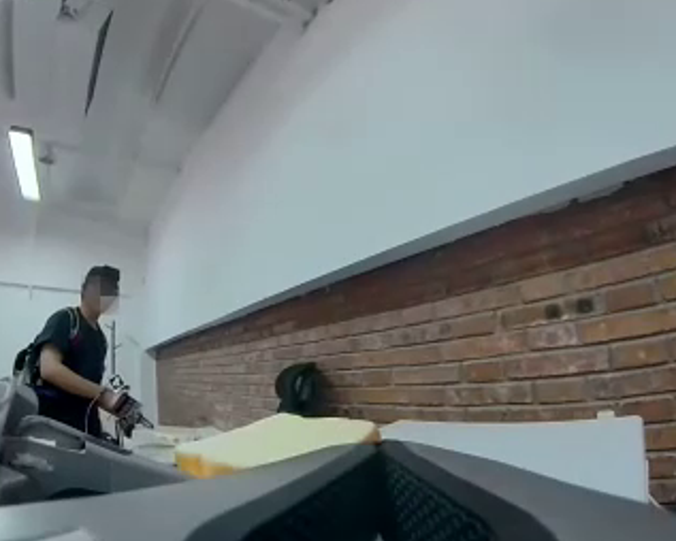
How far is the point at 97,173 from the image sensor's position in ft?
10.02

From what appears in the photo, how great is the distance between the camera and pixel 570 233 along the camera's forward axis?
0.59 metres

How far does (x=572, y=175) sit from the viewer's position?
19.44 inches

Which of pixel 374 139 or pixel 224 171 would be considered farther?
pixel 224 171

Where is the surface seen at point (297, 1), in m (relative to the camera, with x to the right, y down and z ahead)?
(-0.242, -1.341, 1.359)

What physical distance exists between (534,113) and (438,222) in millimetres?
321

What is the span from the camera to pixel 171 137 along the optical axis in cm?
263.7

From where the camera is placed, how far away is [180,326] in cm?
232.8

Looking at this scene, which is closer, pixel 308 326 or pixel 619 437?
pixel 619 437

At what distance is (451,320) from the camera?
2.644 feet

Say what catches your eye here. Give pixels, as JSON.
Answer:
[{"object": "bread", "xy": [274, 444]}]

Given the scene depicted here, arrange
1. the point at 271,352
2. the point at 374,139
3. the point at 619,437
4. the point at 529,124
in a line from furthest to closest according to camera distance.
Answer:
the point at 271,352
the point at 374,139
the point at 529,124
the point at 619,437

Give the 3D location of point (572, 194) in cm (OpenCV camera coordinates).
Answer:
(47.3, -16.2, 54.5)

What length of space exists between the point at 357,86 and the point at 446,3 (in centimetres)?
39.6

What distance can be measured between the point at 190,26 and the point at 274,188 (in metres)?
1.34

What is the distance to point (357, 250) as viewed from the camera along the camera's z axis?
92.2 cm

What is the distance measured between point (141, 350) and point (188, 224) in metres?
2.17

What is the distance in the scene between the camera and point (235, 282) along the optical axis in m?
1.57
